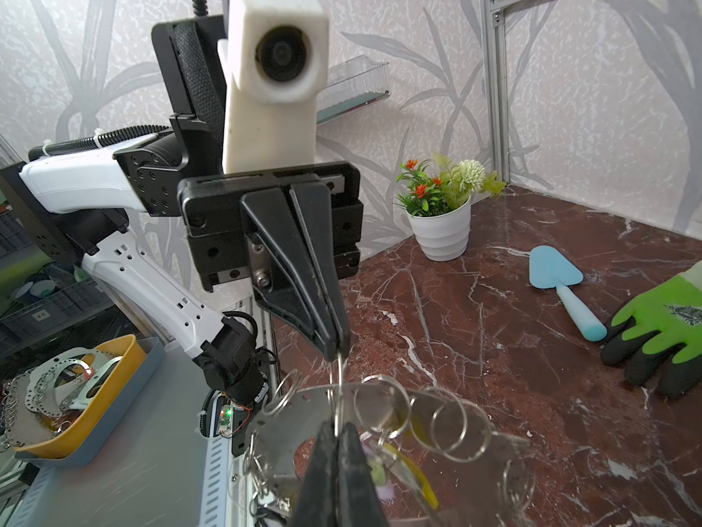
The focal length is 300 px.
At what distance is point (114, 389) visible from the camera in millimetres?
577

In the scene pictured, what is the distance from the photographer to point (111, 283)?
379 millimetres

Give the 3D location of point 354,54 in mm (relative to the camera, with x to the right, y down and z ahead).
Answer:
(5, -425, 649)

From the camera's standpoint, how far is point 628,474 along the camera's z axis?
31.3cm

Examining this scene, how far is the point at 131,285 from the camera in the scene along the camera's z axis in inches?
15.24

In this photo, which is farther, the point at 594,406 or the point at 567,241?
the point at 567,241

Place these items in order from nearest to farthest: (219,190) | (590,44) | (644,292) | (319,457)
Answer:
(319,457) → (219,190) → (644,292) → (590,44)

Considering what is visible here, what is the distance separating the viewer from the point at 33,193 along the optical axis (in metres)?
0.309

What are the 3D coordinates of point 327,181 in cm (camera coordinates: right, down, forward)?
(-1.5, -4.5, 17.6)

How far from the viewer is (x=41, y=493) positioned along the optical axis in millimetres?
500

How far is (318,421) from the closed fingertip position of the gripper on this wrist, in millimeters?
37

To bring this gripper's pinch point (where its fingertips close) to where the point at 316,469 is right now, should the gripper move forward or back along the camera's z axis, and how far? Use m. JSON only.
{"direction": "back", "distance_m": 0.023}

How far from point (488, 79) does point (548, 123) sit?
6.91 inches

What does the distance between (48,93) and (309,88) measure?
70.7 centimetres

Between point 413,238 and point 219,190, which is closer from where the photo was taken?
point 219,190

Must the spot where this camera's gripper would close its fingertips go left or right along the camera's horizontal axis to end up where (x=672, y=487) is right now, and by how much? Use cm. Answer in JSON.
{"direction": "right", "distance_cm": 30.8}

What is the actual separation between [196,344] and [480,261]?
1.776 feet

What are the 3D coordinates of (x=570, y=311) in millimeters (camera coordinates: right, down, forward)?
(318, 66, 452)

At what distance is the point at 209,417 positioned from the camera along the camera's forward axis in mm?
518

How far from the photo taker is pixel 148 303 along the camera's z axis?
40.0cm

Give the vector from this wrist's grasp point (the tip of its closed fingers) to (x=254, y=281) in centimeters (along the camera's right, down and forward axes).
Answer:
(-4.8, -4.2, 7.1)

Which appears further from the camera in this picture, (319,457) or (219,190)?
(219,190)

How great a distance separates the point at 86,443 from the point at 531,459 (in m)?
0.719

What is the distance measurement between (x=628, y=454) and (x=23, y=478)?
0.948m

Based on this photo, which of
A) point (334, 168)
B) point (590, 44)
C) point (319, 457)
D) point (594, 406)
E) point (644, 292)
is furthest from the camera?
point (590, 44)

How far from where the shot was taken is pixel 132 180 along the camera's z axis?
0.789ft

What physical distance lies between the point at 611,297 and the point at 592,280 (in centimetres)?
4.2
